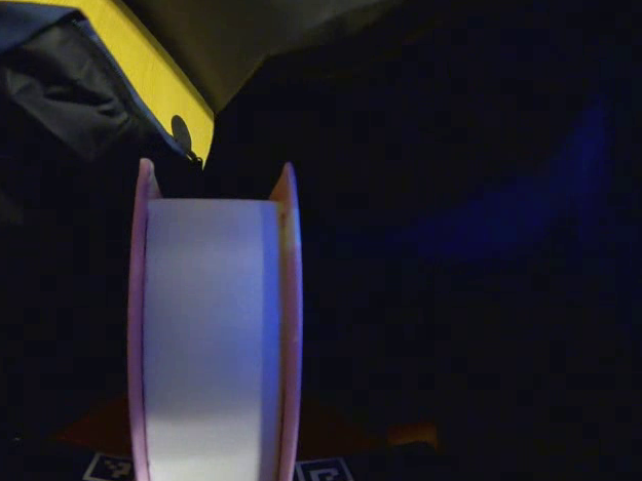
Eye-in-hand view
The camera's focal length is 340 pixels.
the surface at x=201, y=13 vs the surface at x=165, y=56 farther - The surface at x=165, y=56
farther object (the surface at x=272, y=4 | the surface at x=199, y=81) - The surface at x=199, y=81
the surface at x=343, y=1 depth - 268 millimeters
larger camera distance the surface at x=81, y=5 or the surface at x=259, y=22 - The surface at x=259, y=22
